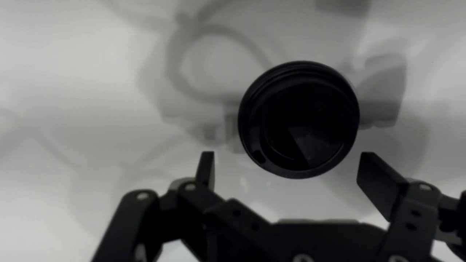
[request] How much jaw opening does the round lid require? A rough figure will do. Tell me briefly.
[reply] The round lid: about 0.07 meters.
[request] What's the distance to the round lid from the camera position? A rough figure will do. Tell me briefly.
[reply] The depth is 0.15 meters.
